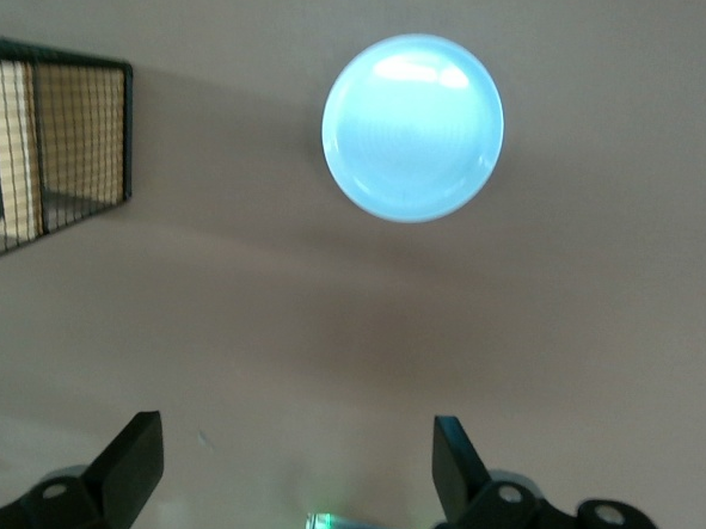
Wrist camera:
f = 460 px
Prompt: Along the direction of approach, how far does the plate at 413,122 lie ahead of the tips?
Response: 34.3 cm

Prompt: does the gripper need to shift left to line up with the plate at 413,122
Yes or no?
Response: No

